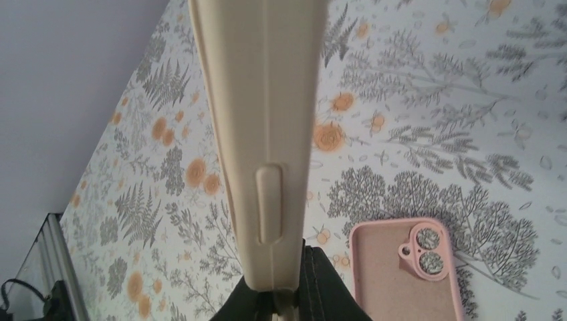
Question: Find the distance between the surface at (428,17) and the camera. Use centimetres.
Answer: 26.2 cm

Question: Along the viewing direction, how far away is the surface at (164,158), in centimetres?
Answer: 45.8 cm

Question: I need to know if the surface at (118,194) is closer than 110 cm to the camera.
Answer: yep

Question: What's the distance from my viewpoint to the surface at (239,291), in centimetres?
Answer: 6.5 cm

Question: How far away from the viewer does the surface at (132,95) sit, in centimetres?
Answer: 58.5 cm

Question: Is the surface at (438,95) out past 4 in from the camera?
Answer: yep

